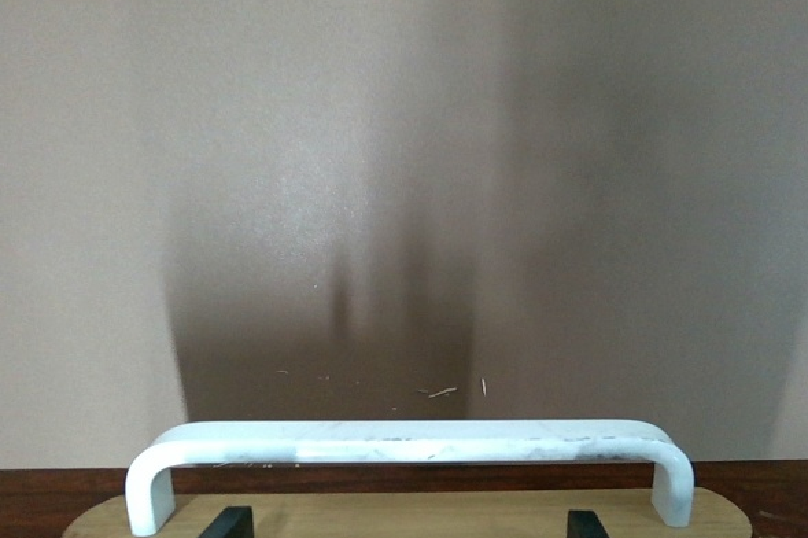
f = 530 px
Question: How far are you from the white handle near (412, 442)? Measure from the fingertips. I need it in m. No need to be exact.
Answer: My estimate: 0.03 m.

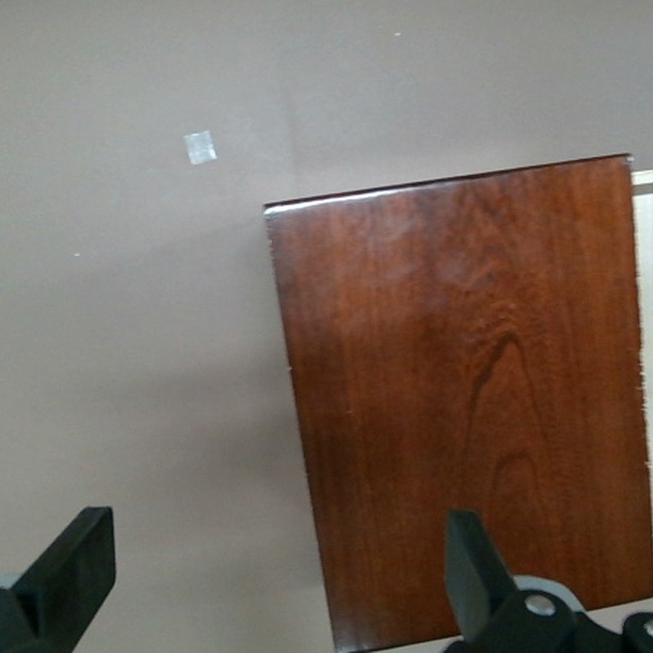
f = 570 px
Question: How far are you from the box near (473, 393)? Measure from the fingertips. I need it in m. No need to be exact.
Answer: My estimate: 0.27 m.

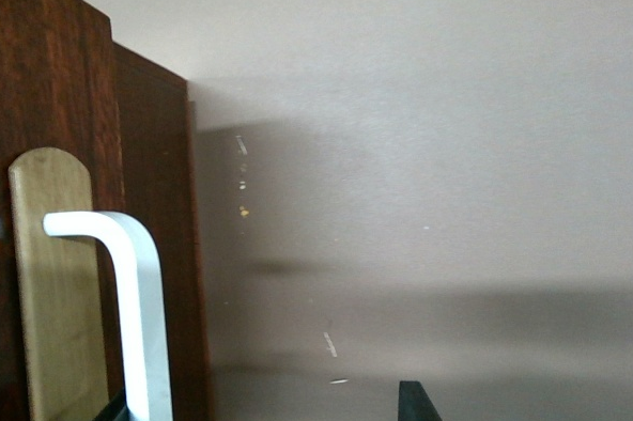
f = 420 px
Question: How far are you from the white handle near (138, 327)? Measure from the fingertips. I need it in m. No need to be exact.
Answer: My estimate: 0.07 m.

